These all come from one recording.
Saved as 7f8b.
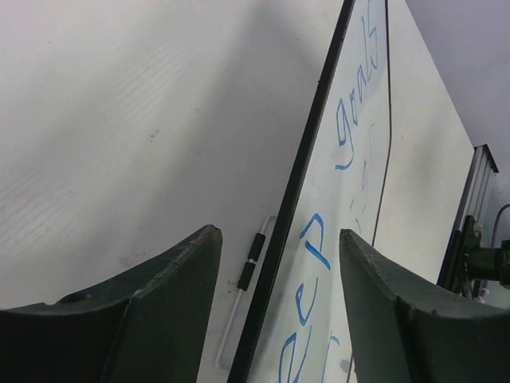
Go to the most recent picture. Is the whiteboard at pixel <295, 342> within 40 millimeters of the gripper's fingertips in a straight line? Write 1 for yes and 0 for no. 0
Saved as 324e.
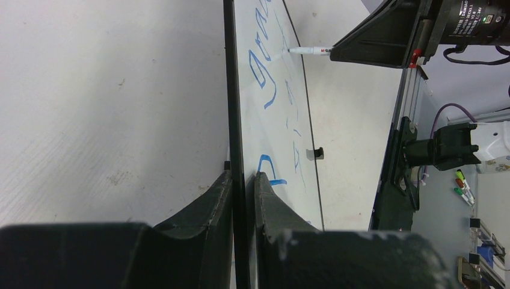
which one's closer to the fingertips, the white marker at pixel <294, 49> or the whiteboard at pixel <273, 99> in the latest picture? The whiteboard
